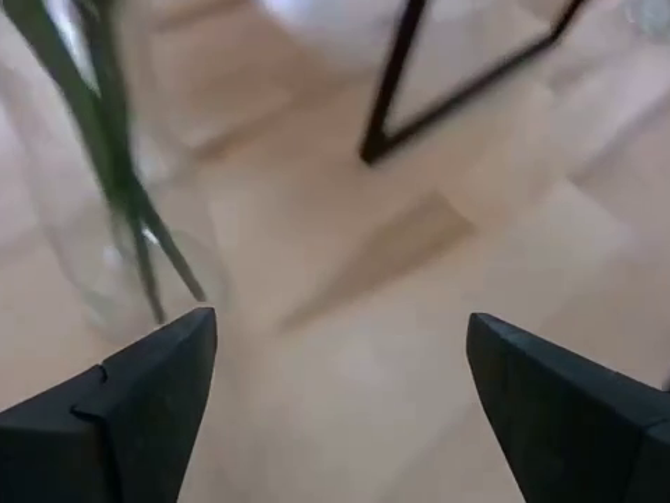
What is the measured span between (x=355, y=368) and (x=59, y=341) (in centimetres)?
11.6

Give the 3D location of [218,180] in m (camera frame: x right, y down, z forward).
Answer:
(-0.057, -0.034, 0.218)

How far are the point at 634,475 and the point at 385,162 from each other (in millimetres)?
194

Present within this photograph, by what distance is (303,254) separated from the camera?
20.4cm

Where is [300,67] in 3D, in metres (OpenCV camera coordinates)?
(-0.021, -0.109, 0.269)

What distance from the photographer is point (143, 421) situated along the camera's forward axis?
6.5 cm

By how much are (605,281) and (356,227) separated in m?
0.122

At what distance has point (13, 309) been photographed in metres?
0.170

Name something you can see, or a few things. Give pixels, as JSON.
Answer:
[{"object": "vase", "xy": [87, 182]}]

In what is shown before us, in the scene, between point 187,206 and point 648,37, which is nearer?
point 187,206

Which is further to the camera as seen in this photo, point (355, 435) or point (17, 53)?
point (17, 53)

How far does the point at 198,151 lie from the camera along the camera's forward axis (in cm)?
22.5

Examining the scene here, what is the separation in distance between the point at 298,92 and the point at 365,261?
0.371 feet

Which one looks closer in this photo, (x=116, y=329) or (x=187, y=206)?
(x=116, y=329)

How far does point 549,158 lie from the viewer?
262mm

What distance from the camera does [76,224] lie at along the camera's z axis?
19.3 centimetres

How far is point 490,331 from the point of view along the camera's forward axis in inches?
3.91

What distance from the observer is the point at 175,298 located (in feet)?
0.603
